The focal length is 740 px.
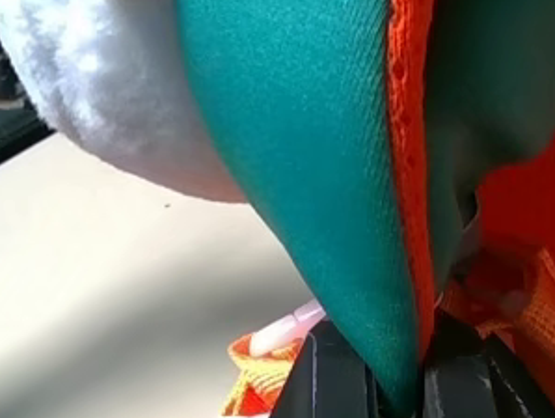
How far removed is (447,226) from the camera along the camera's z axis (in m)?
0.099

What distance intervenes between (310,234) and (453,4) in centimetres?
3.2

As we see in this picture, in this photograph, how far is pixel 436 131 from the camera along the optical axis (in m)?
0.091

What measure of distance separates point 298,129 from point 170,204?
0.505 m

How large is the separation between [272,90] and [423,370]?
0.042 m

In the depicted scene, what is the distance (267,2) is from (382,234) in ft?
0.096

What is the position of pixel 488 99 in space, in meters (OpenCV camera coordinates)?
(0.026, -0.013, 0.090)

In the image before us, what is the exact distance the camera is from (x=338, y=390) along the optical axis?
9.4 centimetres

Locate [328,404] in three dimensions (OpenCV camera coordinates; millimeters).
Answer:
(6, 25, 91)

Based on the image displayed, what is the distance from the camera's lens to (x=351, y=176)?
0.279 ft

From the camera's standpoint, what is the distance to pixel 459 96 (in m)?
0.090

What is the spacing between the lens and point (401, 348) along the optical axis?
9.6 centimetres

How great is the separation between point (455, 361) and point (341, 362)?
15 mm

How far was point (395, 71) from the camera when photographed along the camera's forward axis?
0.258ft

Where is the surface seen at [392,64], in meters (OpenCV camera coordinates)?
(0.012, -0.015, 0.078)

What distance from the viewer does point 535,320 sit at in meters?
0.115

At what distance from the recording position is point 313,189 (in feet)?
0.291
